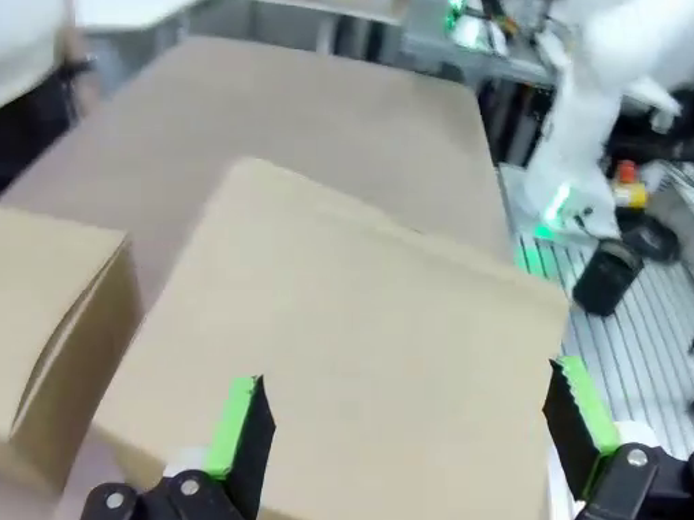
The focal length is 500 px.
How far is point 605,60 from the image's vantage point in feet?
2.048

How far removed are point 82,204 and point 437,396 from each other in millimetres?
415

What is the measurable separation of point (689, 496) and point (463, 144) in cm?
69.2

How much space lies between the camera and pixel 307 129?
2.210 ft

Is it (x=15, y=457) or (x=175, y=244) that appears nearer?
(x=15, y=457)

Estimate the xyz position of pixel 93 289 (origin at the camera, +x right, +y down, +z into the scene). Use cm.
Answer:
(-16.4, 1.9, 29.2)

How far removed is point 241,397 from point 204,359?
16.0 centimetres

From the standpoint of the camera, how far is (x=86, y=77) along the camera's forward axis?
2.430 feet

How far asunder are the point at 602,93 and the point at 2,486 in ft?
2.880

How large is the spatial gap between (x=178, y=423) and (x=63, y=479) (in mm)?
126

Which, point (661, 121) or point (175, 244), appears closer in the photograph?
point (175, 244)

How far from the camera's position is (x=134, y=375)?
0.257 metres

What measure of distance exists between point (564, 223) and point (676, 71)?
101.53 inches

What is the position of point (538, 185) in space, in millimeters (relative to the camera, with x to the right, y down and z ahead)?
(346, -136, 847)

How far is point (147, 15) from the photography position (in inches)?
41.26

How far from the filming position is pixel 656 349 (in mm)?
666

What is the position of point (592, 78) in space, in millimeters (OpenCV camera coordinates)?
(380, -285, 676)

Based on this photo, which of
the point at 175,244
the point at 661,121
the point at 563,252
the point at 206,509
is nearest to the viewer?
the point at 206,509

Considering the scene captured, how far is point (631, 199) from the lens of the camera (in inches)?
33.98

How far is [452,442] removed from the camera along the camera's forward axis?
260mm

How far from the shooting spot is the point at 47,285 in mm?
281

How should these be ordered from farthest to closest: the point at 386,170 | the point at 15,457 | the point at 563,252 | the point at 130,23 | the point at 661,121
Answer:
the point at 661,121 → the point at 130,23 → the point at 563,252 → the point at 386,170 → the point at 15,457
